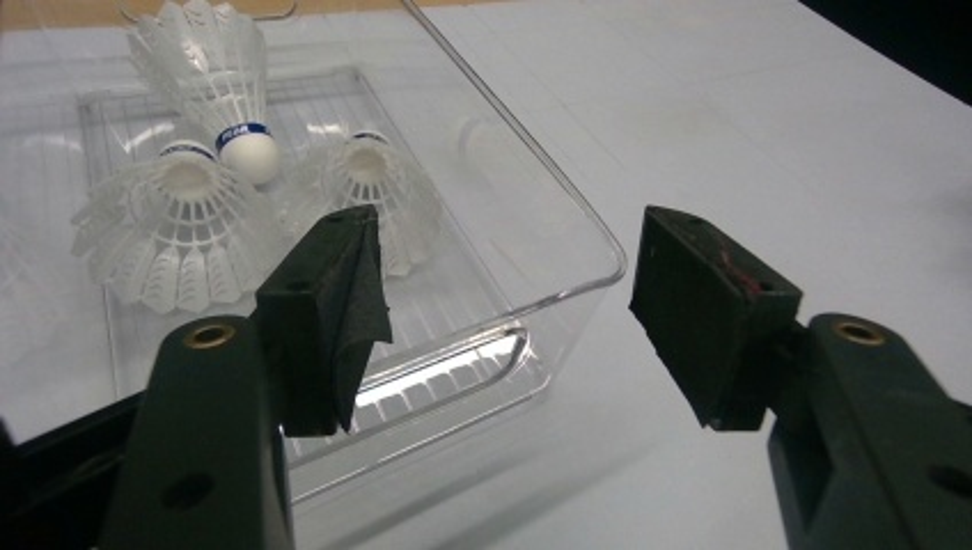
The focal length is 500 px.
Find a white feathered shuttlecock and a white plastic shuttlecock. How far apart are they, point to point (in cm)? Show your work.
White feathered shuttlecock: at (356, 173), depth ≈ 23.1 cm
White plastic shuttlecock: at (198, 46), depth ≈ 22.9 cm
Difference across the image ≈ 9.4 cm
Depth difference = 23.1 − 22.9 = 0.2 cm
Distance = √(difference across the image² + depth difference²) = √(9.4² + 0.2²) = 9.4 cm
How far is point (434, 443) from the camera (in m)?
0.184
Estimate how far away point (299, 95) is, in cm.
30.3
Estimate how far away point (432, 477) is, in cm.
17.6
